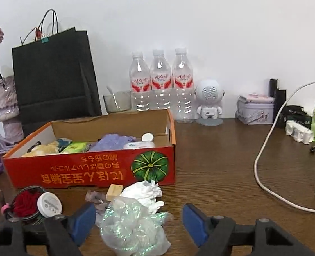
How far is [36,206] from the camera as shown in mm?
250

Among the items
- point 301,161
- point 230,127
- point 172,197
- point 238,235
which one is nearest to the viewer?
point 238,235

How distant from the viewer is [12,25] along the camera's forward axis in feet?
1.911

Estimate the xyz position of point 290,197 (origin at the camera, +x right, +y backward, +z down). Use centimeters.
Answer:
(21.0, -26.4, 9.8)

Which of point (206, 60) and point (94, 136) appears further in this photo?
point (206, 60)

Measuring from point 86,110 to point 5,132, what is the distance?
346 mm

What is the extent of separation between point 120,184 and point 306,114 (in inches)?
23.51

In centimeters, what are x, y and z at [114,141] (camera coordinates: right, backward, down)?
(-10.1, -48.8, 3.3)

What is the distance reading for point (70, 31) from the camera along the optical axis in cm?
49.7

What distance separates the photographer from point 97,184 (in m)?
0.329

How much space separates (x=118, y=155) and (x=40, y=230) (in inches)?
9.12

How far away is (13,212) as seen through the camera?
0.797 feet

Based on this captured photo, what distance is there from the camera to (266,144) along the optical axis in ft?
1.479

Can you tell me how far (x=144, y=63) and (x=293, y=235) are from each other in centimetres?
55.4

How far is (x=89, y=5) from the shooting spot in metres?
0.565

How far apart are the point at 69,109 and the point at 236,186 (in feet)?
1.572

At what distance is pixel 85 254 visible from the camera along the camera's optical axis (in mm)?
200

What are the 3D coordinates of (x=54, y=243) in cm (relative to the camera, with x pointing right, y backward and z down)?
(-3.7, -6.1, 4.1)

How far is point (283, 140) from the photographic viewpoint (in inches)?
18.30

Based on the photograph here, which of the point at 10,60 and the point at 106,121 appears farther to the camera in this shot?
the point at 10,60

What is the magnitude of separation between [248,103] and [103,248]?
528 millimetres

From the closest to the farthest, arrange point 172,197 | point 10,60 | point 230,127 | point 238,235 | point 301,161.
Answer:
point 238,235 → point 172,197 → point 301,161 → point 230,127 → point 10,60

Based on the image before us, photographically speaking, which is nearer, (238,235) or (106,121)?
(238,235)
